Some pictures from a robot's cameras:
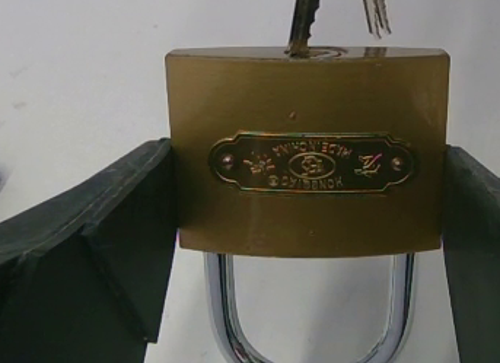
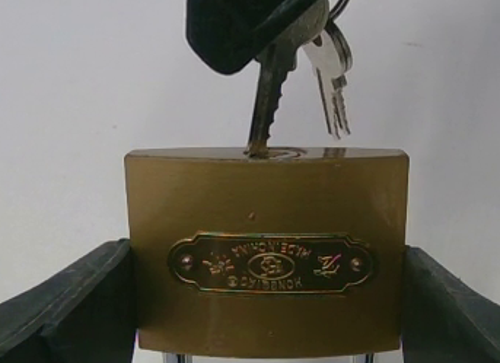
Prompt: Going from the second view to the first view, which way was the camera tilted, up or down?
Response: down

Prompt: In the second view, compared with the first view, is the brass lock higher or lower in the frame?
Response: lower

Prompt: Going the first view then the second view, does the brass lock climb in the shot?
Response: no

